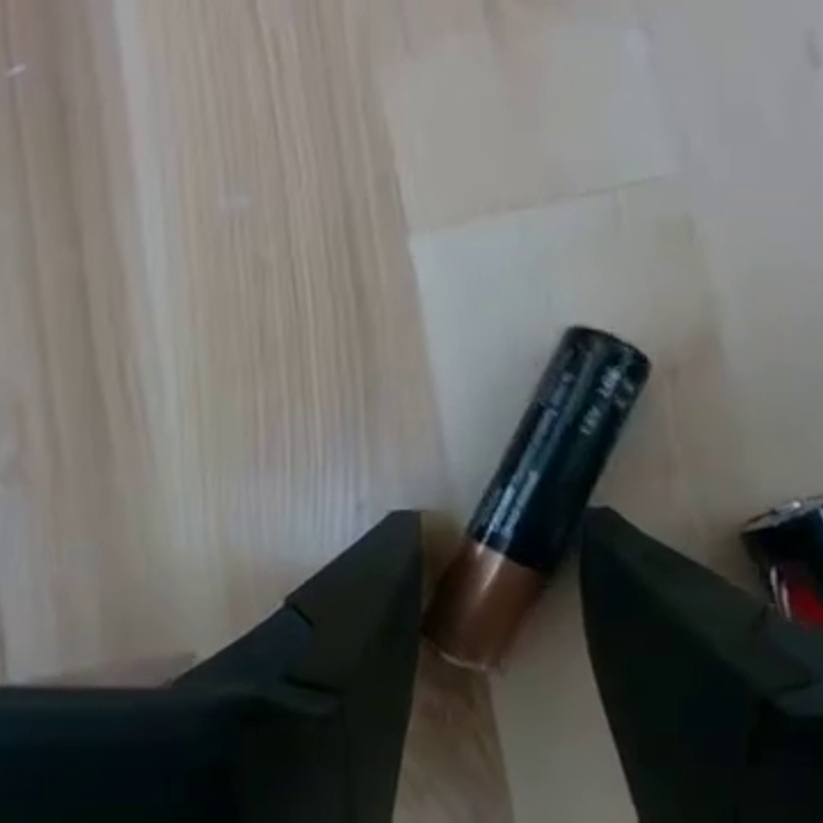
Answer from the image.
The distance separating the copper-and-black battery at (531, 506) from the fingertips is 9 mm.
